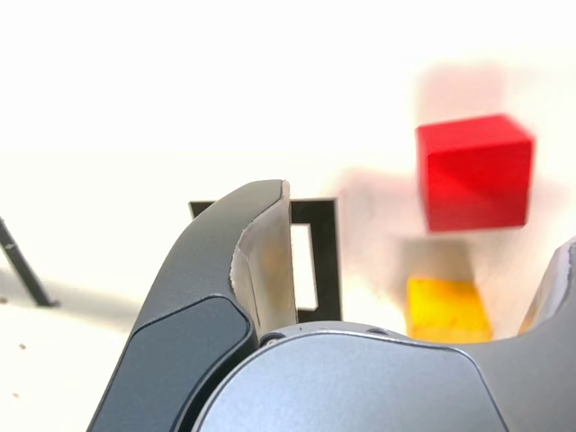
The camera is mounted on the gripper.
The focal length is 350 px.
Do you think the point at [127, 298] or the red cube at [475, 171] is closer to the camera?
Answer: the red cube at [475, 171]
